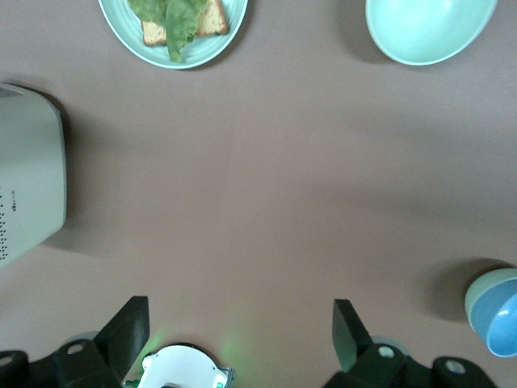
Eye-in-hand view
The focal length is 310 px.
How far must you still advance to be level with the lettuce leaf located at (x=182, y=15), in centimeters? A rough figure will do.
approx. 24 cm

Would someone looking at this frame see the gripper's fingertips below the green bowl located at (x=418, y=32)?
yes

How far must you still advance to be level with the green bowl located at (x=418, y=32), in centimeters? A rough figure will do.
approx. 24 cm

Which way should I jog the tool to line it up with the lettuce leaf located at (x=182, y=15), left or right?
left

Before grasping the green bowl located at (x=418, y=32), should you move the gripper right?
yes

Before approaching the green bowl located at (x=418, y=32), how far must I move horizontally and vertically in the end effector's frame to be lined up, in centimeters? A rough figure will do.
right: 21 cm; up: 25 cm

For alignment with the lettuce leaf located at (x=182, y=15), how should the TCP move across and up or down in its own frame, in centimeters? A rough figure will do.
left: 9 cm; up: 27 cm

